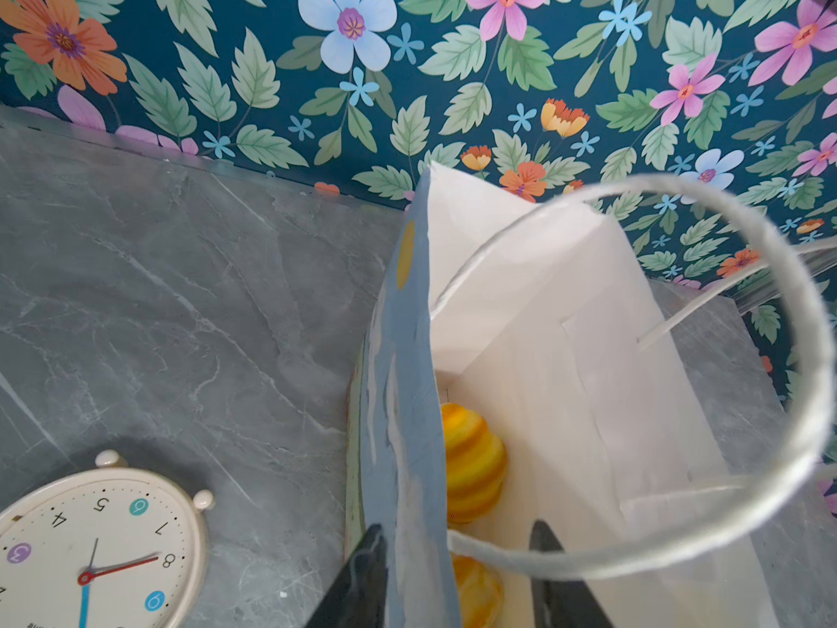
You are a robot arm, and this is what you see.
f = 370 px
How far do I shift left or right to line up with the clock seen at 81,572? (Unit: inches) left: 9.4
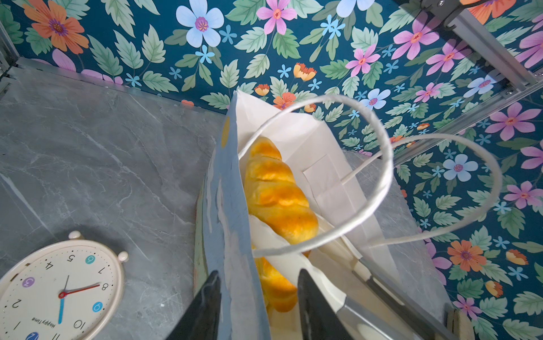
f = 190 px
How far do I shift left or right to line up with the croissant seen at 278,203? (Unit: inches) right: 0.6
